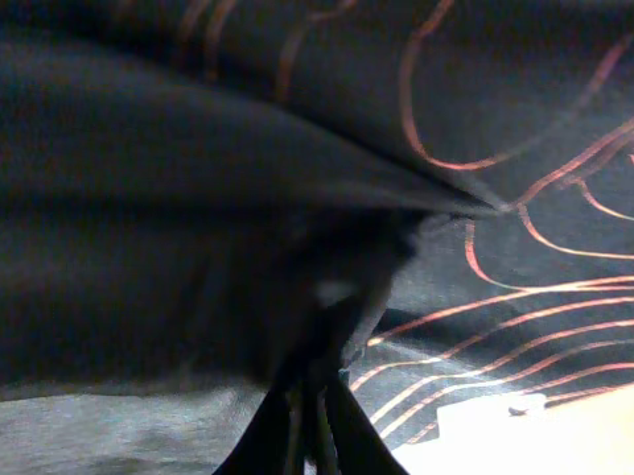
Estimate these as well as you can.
Give the depth of the surface at 526,49 relative to the camera.
It's 0.08 m away.

In this picture, how far from the camera is the surface at 41,244?
I'd say 0.08 m.

What distance is the surface at 418,180 from the camera at?
The surface at 418,180 sits about 0.09 m away.

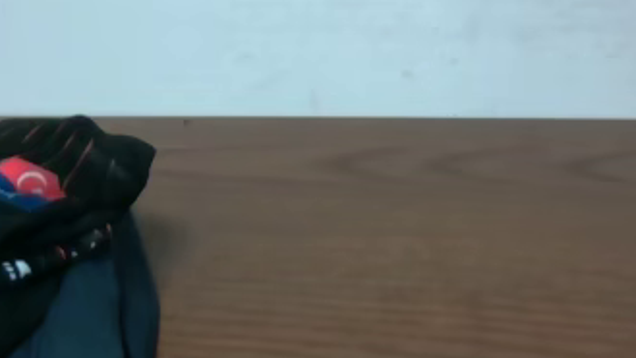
Give the depth of the surface at 412,14 relative to the camera.
It's 0.56 m away.

In this picture, how far from the camera is the surface at 287,268?
I'd say 0.40 m.

What distance is the surface at 289,151 from the camera at?
The surface at 289,151 sits about 0.55 m away.

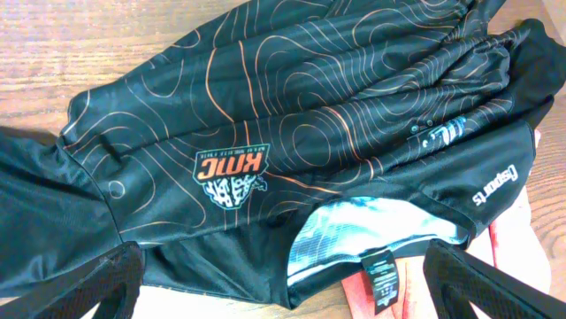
Give the depth of the surface at 463,94 relative to the camera.
It's 0.33 m away.

In this picture, how far from the camera is the surface at 240,229?
I'd say 0.25 m.

What distance is the surface at 300,93 from the camera at?
The surface at 300,93 sits about 0.30 m away.

